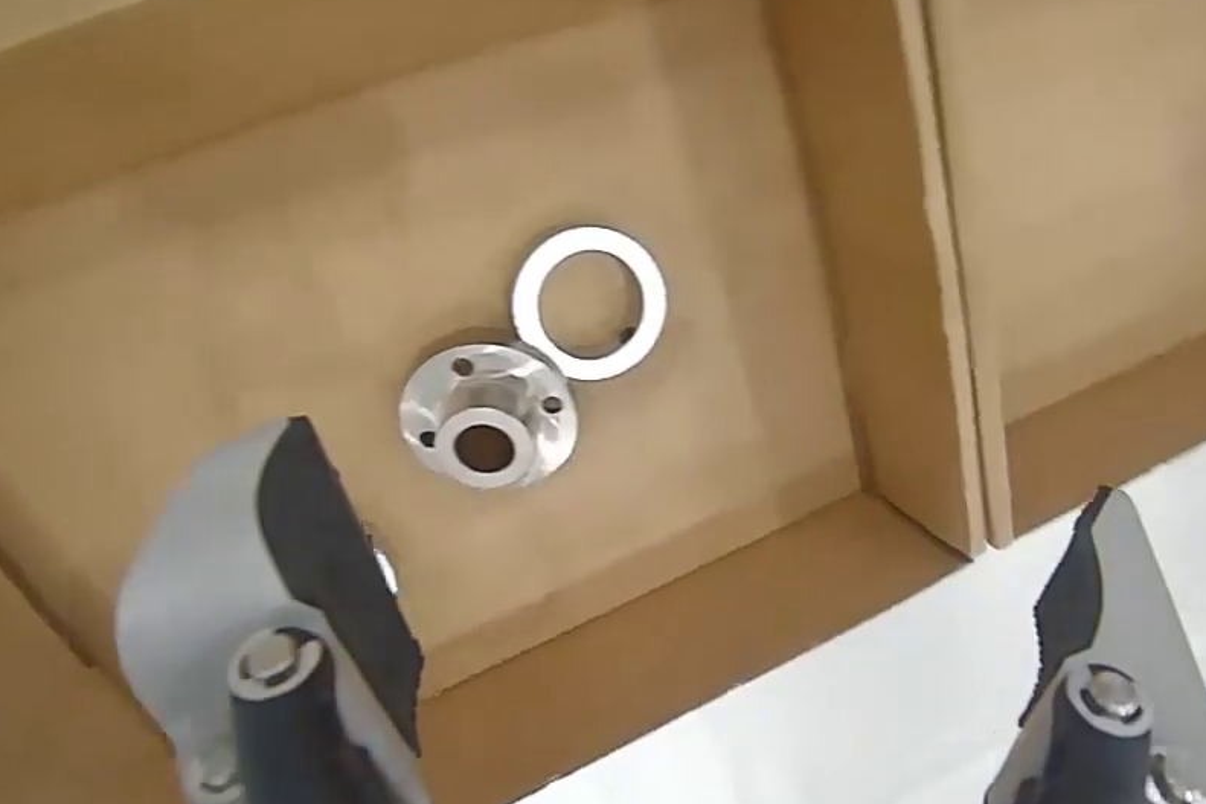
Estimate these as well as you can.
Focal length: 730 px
**Give your best guess for how wide the hub is.**
2.2in

**depth from camera for the hub**
8.6in

